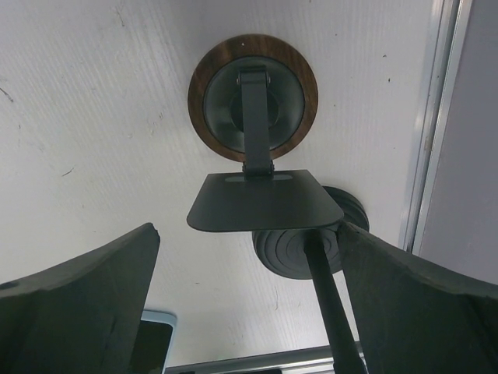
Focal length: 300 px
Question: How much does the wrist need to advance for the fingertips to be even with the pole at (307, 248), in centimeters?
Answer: 5.9

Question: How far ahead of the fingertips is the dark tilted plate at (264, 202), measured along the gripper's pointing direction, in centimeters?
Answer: 0.7

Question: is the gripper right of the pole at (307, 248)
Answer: No.

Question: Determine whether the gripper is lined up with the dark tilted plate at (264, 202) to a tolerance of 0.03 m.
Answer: Yes.

